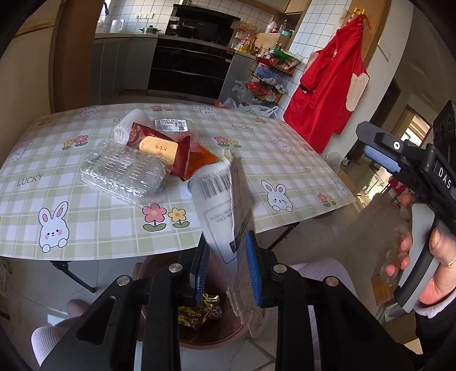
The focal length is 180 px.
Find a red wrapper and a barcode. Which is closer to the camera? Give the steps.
Red wrapper: at (138, 131), depth ≈ 32.2 cm
Barcode: at (213, 184), depth ≈ 10.6 cm
Compare the depths: 10.6 < 32.2
Answer: barcode
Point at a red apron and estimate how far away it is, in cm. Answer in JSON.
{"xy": [320, 108], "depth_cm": 77.8}
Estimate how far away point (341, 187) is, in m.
0.58
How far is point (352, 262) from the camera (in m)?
1.02
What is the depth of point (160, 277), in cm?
7.0
